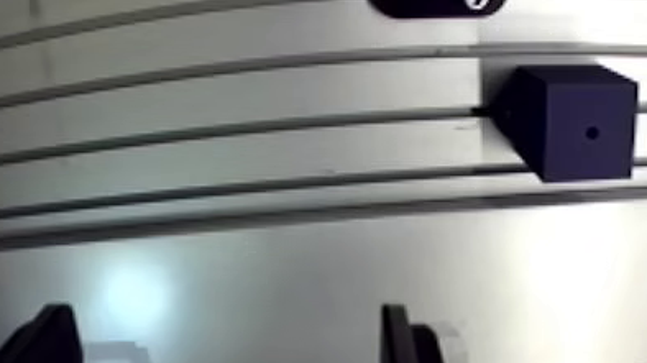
Question: What's the camera depth reading for the spot at pixel (214,127) (mm)?
Answer: 500

Question: Work out how far the spot at pixel (475,110) is from the camera's viewpoint. I need it in mm.
Answer: 500

Question: How far is the spot at pixel (123,289) to the spot at pixel (74,32) (mm)?
Answer: 226

Question: Please tell me the depth of the spot at pixel (347,238) as seen from the camera. I need it in mm.
Answer: 519

